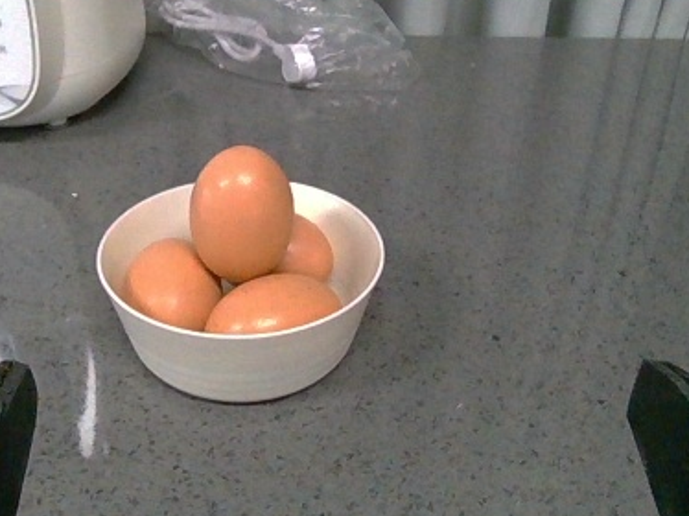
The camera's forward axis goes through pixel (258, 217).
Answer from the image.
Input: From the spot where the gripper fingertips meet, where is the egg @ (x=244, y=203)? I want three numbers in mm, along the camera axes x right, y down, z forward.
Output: [-14, -28, 182]
